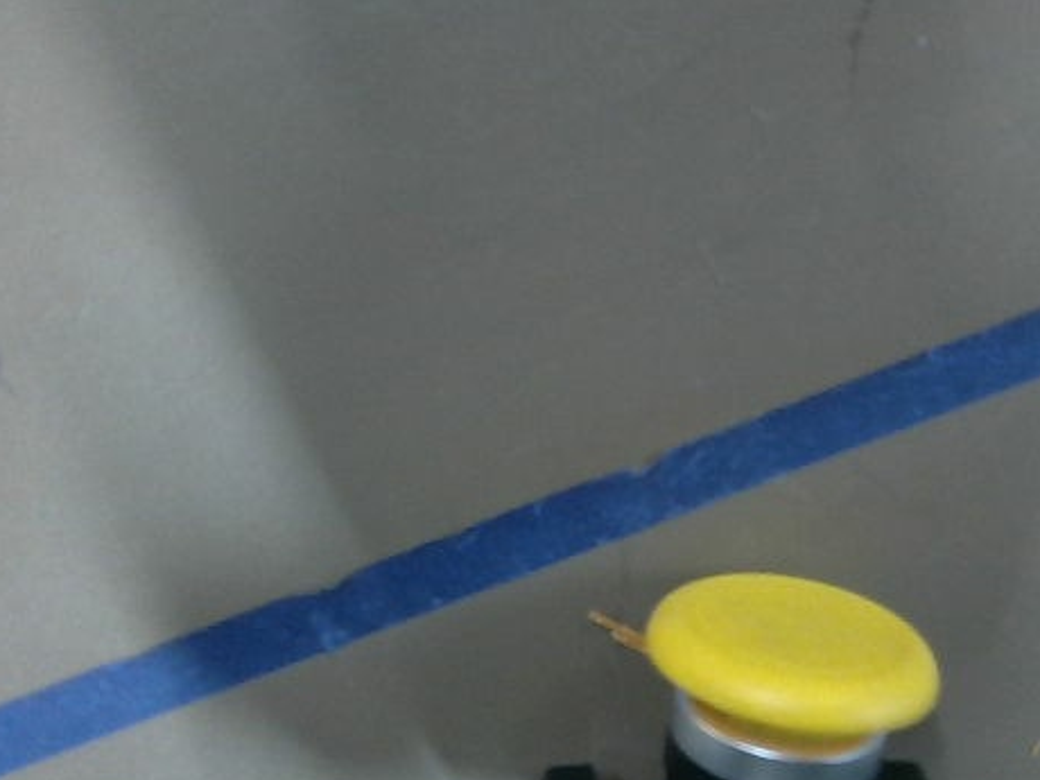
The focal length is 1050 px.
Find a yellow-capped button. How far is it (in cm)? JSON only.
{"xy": [794, 656], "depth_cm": 14.0}
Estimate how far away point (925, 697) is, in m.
0.143
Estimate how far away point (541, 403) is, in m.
0.163
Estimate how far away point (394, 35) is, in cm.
15.1
